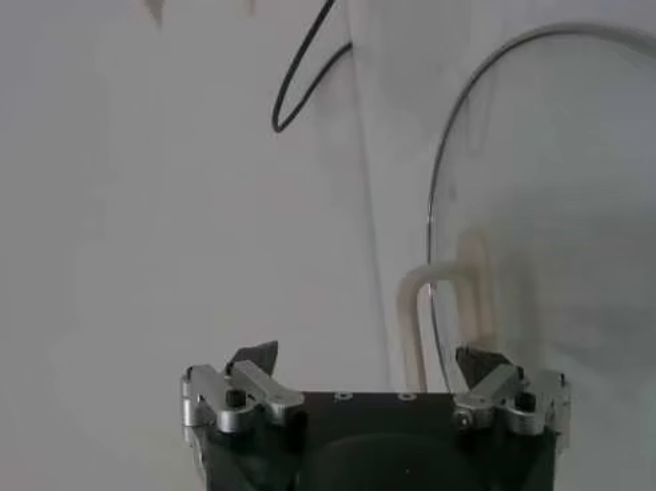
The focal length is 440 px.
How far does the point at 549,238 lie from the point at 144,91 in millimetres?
502

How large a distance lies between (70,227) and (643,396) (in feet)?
1.855

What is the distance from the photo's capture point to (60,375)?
526 millimetres

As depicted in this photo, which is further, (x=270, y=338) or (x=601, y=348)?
(x=270, y=338)

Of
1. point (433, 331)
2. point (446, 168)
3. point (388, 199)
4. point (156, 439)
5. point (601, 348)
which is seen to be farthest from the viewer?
point (156, 439)

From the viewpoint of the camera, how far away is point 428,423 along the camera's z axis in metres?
0.149

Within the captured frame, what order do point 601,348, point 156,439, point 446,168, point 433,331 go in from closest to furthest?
point 601,348, point 446,168, point 433,331, point 156,439

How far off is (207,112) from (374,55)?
21.8 cm

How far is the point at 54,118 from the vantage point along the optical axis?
1.722 ft

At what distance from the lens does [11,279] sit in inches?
20.46

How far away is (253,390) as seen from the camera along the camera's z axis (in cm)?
16.4

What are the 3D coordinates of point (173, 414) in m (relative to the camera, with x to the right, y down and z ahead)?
(-0.190, 0.208, 0.543)

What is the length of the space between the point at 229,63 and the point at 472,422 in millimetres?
526

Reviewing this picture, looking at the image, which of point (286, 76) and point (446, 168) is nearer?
point (446, 168)

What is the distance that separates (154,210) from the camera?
1.771 ft

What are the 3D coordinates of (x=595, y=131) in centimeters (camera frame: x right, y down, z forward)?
(10.2, -4.4, 16.5)

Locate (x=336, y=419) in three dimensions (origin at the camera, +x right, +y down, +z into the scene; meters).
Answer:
(0.003, 0.060, 0.152)

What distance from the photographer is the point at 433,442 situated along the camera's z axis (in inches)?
5.30

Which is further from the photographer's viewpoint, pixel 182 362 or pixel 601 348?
pixel 182 362

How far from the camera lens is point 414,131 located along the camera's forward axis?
37.5cm

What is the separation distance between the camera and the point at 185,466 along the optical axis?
545 millimetres

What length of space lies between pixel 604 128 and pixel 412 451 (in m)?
0.134

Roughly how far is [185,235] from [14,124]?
0.229 m
